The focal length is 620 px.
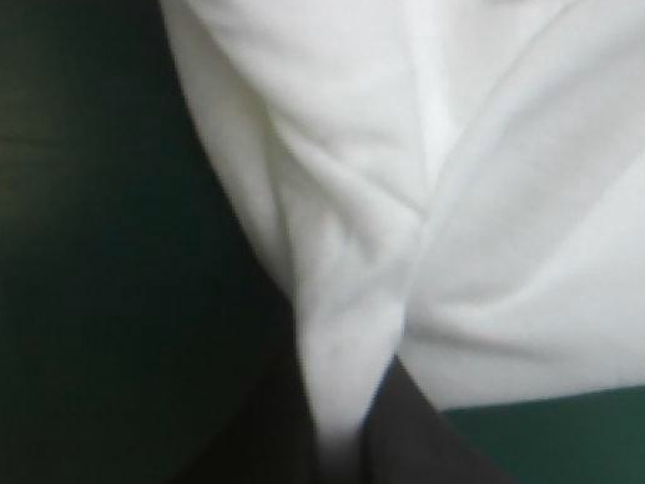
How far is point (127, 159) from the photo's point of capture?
0.351 feet

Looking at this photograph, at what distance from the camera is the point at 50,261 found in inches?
4.44

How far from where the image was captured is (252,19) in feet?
0.255

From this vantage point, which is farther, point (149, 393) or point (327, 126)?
point (149, 393)

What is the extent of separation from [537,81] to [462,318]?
0.043 meters

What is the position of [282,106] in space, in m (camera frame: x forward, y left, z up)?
(0.085, 0.006, 0.019)

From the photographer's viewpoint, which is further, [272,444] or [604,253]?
[604,253]

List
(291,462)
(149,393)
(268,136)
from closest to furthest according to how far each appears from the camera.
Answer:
(291,462), (268,136), (149,393)

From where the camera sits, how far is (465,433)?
0.139 m

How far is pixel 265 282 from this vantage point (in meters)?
0.120

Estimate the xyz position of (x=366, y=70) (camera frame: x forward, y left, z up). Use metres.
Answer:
(0.085, -0.006, 0.024)

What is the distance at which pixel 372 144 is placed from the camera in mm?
89

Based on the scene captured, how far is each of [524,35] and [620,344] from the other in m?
0.062

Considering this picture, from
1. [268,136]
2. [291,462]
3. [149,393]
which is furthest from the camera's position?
[149,393]

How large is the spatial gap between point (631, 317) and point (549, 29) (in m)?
0.057

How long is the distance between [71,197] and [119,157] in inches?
0.44

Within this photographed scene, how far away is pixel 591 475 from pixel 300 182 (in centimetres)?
10.9

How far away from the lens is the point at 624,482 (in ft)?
0.499

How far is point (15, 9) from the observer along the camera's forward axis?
0.095m

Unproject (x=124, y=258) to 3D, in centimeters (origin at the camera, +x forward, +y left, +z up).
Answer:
(11.4, 3.6, -0.3)

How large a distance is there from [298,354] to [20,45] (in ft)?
0.216

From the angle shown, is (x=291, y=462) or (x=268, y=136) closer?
(x=291, y=462)

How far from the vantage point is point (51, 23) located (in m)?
0.097
